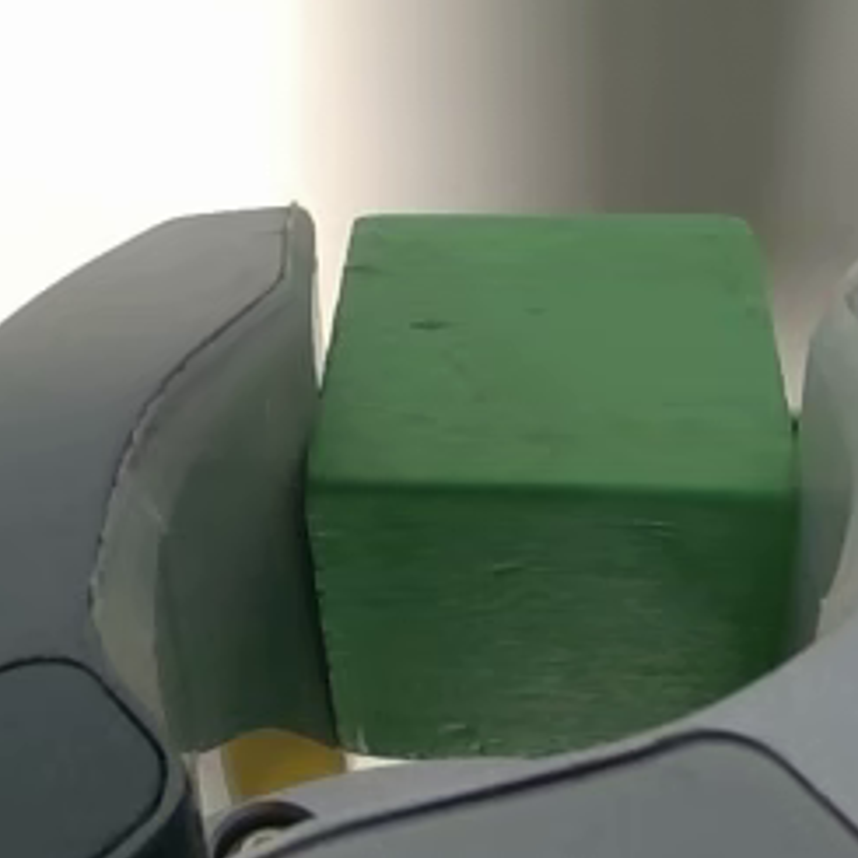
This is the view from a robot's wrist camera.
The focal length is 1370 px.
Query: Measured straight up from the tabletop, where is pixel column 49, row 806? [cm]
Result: 17.2 cm
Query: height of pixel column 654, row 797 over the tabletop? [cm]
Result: 17.3 cm
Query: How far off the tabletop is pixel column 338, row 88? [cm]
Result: 0.0 cm
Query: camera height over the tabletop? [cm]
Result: 20.7 cm
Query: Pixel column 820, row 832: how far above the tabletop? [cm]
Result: 17.5 cm
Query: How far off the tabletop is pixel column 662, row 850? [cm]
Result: 17.6 cm
